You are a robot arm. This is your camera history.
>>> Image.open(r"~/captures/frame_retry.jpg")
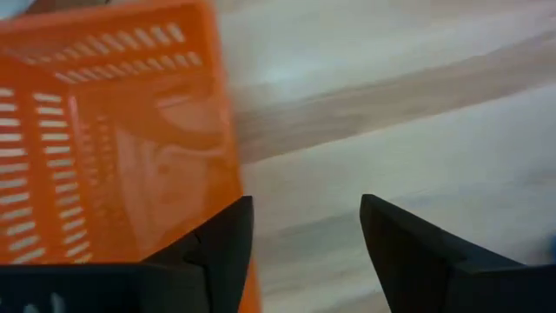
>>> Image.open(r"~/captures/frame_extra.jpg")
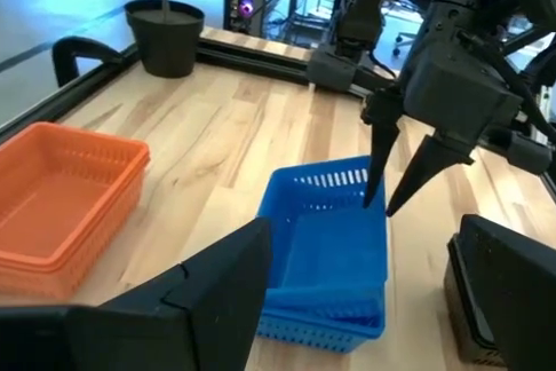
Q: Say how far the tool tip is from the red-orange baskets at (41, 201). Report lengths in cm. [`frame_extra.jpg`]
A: 38.8
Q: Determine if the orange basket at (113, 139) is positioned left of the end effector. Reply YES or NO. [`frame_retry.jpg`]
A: YES
